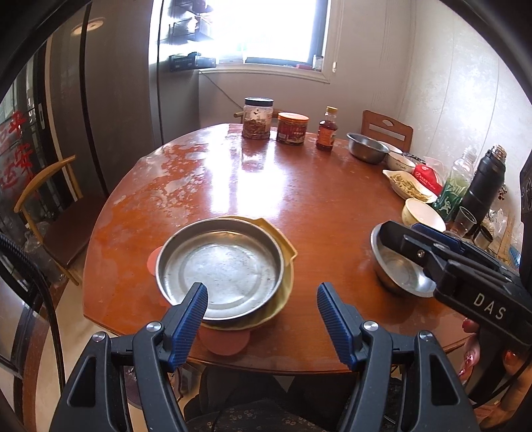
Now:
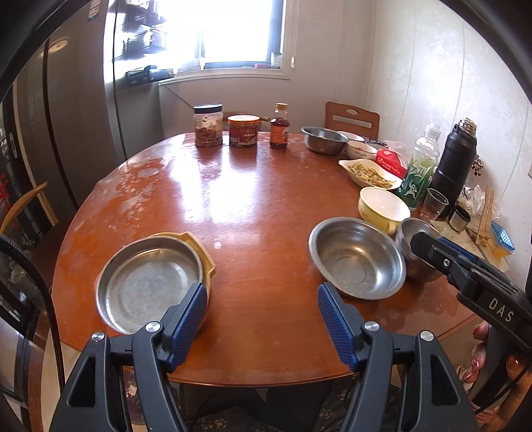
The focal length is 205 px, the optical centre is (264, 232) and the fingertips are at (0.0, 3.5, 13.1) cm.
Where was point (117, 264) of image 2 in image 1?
[178, 242]
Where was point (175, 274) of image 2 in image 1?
[246, 258]
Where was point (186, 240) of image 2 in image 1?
[260, 225]
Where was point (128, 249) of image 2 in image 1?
[191, 228]
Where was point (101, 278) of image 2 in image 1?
[161, 255]
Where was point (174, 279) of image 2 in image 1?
[245, 264]
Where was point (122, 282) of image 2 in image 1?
[183, 262]
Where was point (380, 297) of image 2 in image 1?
[425, 297]
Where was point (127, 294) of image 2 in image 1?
[190, 275]
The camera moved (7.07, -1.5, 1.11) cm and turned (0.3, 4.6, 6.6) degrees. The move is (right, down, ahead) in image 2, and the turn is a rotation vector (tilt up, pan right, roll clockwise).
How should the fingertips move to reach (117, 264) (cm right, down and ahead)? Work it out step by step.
In image 1: (178, 242)
Lens distortion: too large to triangulate
Depth ~ 21.6 cm
Right of the camera ~ -19.3 cm
Down from the camera ~ 4.2 cm
Offset = (right, down, depth) - fingertips = (-19.3, 4.2, 21.6) - (0.0, 3.5, 13.1) = (-19.3, 0.7, 8.5) cm
If I closed now, would that point be between the fingertips? no
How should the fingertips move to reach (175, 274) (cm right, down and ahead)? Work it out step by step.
In image 1: (246, 258)
Lens distortion: too large to triangulate
Depth ~ 22.8 cm
Right of the camera ~ -10.7 cm
Down from the camera ~ 5.1 cm
Offset = (right, down, depth) - fingertips = (-10.7, 5.1, 22.8) - (0.0, 3.5, 13.1) = (-10.7, 1.6, 9.7) cm
If I closed now, would that point be between the fingertips? no
